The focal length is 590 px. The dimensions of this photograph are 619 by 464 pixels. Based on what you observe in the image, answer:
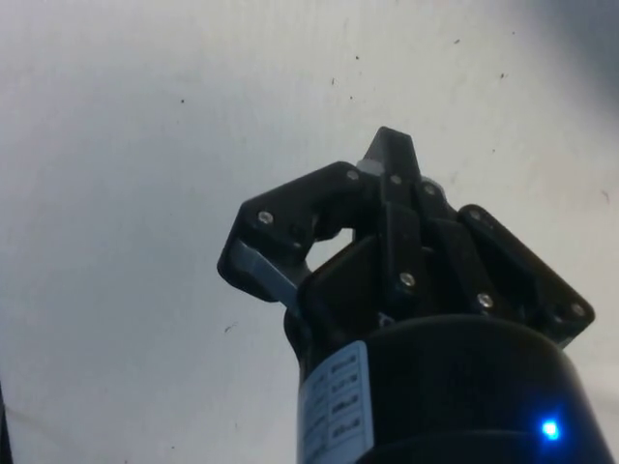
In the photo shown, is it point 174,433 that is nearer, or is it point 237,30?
point 237,30

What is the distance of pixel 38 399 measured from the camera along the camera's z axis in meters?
0.600

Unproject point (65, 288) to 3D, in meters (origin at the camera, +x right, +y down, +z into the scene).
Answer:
(-0.223, 0.042, 0.537)

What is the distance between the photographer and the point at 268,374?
0.588 metres

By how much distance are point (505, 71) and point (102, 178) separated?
33.0 cm

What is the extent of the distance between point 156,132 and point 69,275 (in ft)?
0.529

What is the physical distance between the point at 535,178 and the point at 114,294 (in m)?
0.383

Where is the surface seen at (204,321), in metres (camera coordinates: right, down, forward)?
(-0.101, 0.075, 0.556)

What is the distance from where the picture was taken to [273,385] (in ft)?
1.949

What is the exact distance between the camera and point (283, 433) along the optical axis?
62.6cm

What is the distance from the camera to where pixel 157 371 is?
0.585m

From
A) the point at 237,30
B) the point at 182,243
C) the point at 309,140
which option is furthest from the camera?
the point at 182,243

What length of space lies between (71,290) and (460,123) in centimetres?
37.0

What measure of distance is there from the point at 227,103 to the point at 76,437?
399mm

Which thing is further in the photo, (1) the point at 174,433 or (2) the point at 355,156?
(1) the point at 174,433

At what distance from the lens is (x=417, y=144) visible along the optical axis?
476 millimetres

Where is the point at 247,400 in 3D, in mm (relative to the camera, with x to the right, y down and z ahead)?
(-66, 162, 604)

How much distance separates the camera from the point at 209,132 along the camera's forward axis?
0.469 m

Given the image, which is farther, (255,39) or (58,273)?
(58,273)

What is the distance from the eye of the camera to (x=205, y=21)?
0.430 m

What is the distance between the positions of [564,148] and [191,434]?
1.497ft

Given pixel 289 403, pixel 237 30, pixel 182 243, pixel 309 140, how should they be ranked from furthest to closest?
pixel 289 403 > pixel 182 243 > pixel 309 140 > pixel 237 30

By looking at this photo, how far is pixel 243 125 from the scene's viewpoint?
46.7 cm
